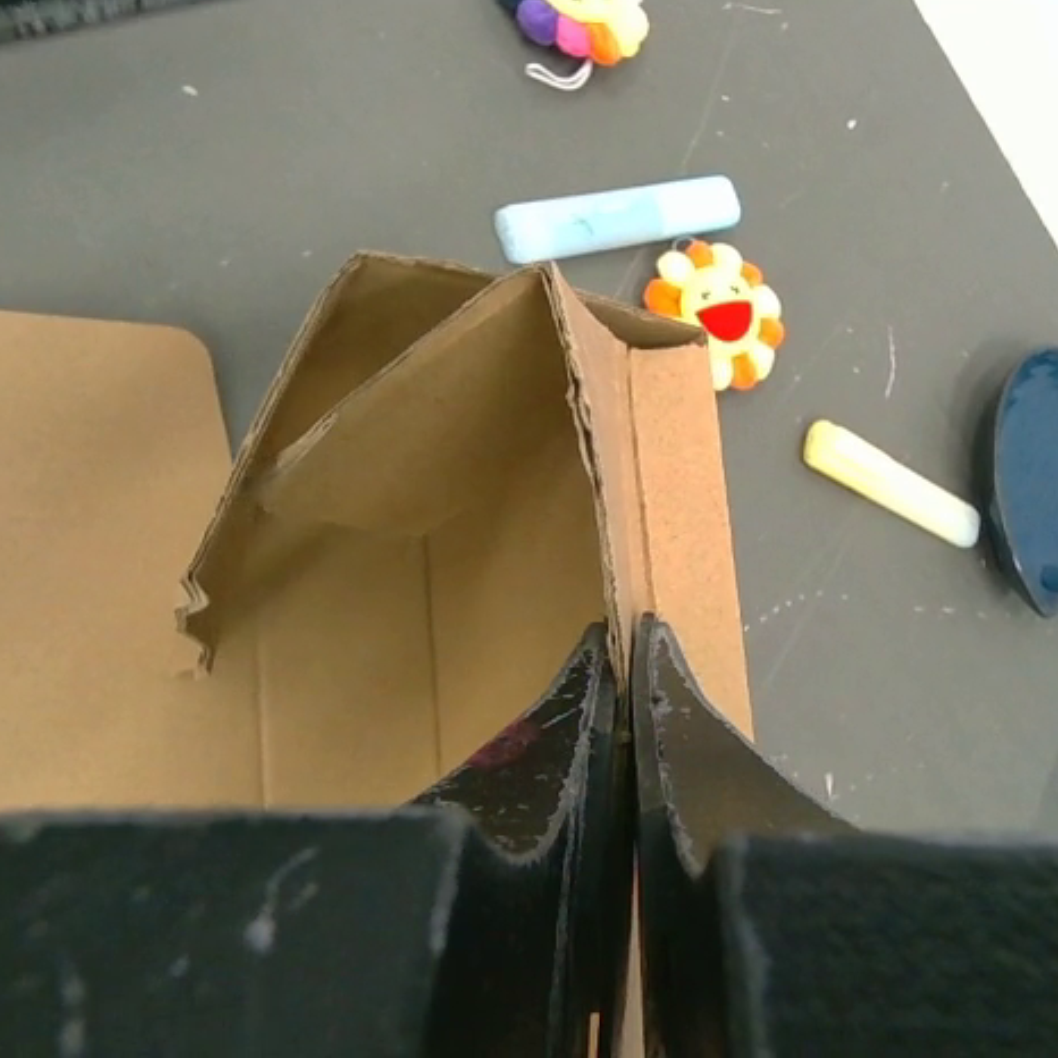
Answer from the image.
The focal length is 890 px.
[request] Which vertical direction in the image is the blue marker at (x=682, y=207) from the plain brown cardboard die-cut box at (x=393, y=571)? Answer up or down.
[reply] up
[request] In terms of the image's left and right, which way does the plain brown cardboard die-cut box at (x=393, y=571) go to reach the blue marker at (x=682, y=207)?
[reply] right
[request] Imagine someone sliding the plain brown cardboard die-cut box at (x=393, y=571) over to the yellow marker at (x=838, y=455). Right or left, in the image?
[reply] right
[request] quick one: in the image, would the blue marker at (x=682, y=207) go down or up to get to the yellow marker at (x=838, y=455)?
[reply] down
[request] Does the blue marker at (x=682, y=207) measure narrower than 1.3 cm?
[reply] nope
